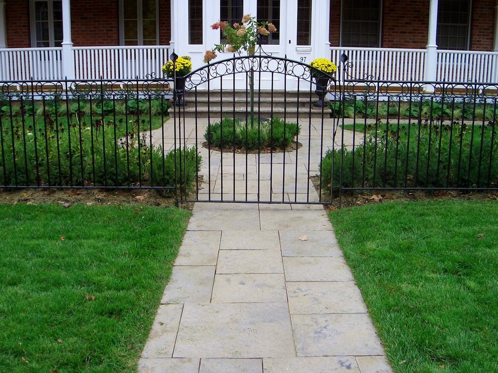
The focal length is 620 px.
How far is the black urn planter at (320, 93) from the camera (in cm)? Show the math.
Opposite edges: (321, 75), (320, 107)
Real span ~ 33.8 cm
Apparent span = sqrt((321 - 320)**2 + (107 - 75)**2) = 32 px
Distance from the camera = focal length * real span / apparent span = 620 * 33.8 / 32 = 654.9 cm
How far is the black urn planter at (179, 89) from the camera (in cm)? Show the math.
Opposite edges: (179, 76), (178, 106)
Real span ~ 30.8 cm
Apparent span = sqrt((179 - 178)**2 + (106 - 76)**2) = 30 px
Distance from the camera = focal length * real span / apparent span = 620 * 30.8 / 30 = 636.5 cm
